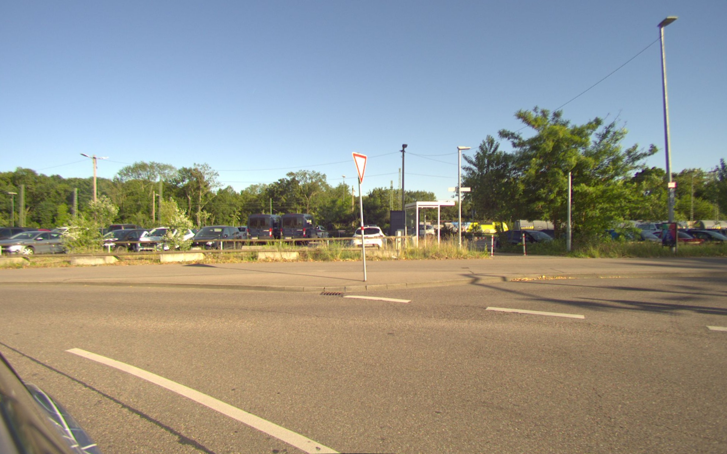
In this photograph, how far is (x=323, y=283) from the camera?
9.82 metres

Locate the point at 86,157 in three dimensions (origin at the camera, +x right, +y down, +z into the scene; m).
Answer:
(-25.86, -6.33, 35.95)

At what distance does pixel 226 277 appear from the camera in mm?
11303

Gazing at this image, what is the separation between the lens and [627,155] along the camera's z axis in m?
16.8

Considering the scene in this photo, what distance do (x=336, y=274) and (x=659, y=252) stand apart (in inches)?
488

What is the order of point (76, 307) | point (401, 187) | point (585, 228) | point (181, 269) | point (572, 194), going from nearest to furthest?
point (76, 307) < point (181, 269) < point (585, 228) < point (572, 194) < point (401, 187)

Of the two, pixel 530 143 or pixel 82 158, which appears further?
pixel 82 158

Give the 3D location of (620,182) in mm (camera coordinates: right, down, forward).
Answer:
(10772, -1711, 15508)

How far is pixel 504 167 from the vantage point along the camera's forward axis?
19.6 m

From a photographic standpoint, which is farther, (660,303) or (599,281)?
(599,281)

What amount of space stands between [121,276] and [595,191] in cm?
1905

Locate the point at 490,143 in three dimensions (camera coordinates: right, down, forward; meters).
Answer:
(7.30, -4.41, 20.86)

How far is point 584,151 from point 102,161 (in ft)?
135

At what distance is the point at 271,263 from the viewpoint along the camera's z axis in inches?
589

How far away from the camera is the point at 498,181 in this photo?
66.5 ft

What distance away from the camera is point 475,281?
985 cm

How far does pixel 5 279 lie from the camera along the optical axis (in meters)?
12.6

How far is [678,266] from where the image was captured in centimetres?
1134

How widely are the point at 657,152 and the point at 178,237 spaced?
854 inches

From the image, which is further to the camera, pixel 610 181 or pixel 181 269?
pixel 610 181

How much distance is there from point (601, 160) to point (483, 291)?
484 inches

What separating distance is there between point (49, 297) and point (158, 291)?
7.86 ft

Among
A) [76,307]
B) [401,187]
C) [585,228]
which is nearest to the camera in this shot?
[76,307]
